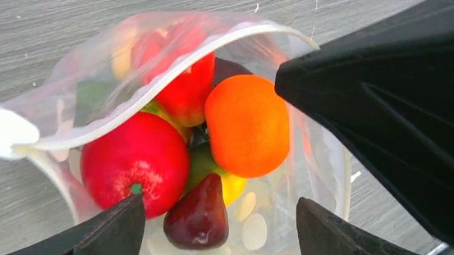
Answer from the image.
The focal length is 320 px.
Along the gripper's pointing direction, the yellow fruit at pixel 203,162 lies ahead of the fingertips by nine centimetres.
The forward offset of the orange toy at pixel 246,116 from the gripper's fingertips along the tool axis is eight centimetres.
